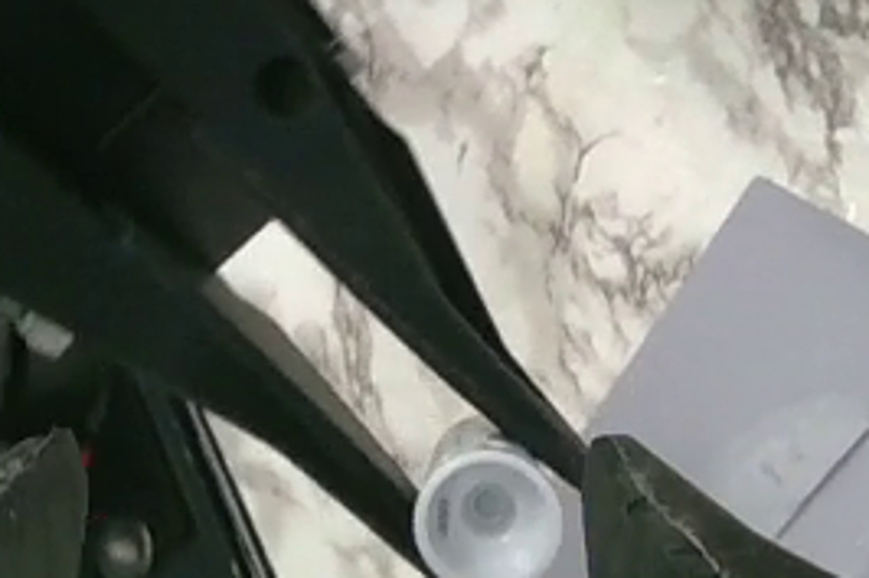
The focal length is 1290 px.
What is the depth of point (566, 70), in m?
0.55
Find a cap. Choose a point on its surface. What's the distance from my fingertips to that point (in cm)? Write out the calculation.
Where the fingertips would meet: pixel (328, 461), depth ~ 14.9 cm
Cap: pixel (491, 511), depth ~ 17.1 cm
Ahead = object depth - fingertip depth = 17.1 - 14.9 = 2.2 cm
Right of the fingertips ~ 2.1 cm
Down from the fingertips ~ 1.0 cm
Total distance = sqrt(ahead**2 + right**2 + down**2) = sqrt(2.2**2 + 2.1**2 + 1.0**2) = 3.2 cm
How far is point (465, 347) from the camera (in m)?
0.19
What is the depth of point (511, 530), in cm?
17.1
